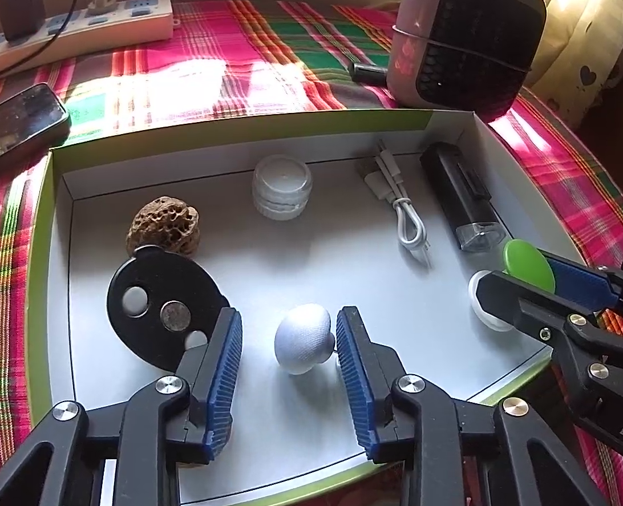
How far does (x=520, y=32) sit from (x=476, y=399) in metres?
0.24

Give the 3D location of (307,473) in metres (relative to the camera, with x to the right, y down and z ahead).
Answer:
(0.000, 0.078, 0.107)

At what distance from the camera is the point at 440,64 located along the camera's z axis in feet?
0.67

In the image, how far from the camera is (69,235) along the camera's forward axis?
131 mm

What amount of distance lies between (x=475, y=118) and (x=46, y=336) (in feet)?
0.80

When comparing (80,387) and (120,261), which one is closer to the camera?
(80,387)

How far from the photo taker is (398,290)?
0.15 m

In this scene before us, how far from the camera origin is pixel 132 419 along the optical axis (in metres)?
0.07

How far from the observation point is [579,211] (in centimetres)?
23.4

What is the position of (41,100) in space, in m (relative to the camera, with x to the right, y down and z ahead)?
(-0.179, -0.099, 0.167)

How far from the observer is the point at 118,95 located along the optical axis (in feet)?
0.64

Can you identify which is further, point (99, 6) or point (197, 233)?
point (99, 6)

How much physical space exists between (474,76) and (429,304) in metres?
0.17

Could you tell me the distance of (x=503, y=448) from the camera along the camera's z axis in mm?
59

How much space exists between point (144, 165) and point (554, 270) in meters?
0.20

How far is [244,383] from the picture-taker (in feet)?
0.39

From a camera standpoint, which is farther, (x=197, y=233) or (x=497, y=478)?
(x=197, y=233)
